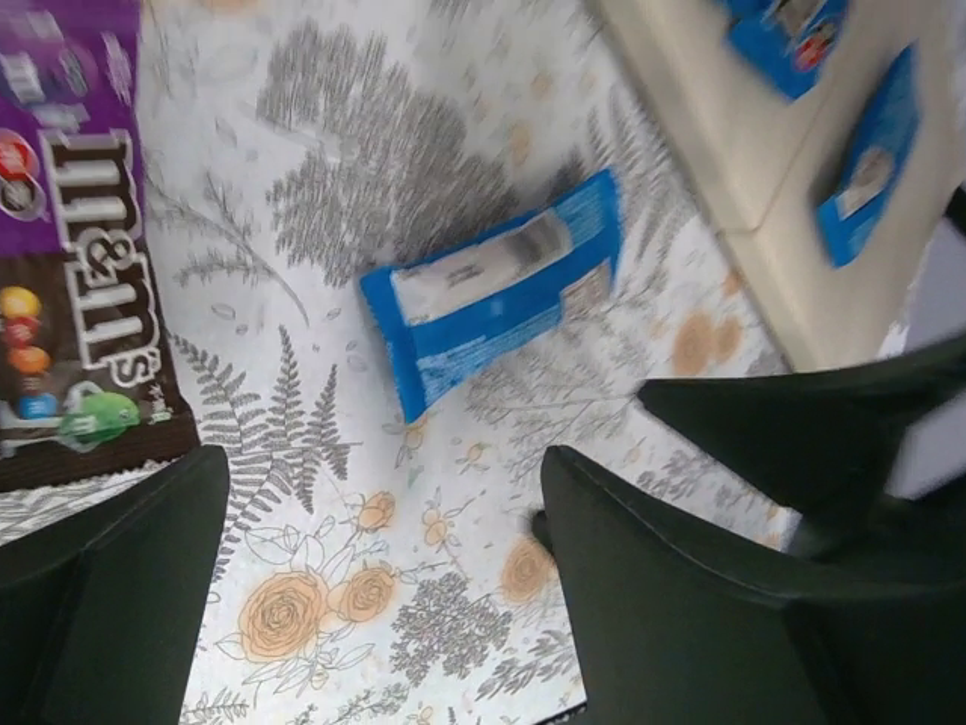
**Question:** Is the overlapping blue bag @ (782, 33) positioned on the right or on the left of the blue glossy candy packet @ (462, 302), as seen in the image?
**Answer:** Right

**Question:** Against the overlapping blue bag @ (782, 33), is the blue glossy candy packet down or up in the picture?
**Answer:** Down

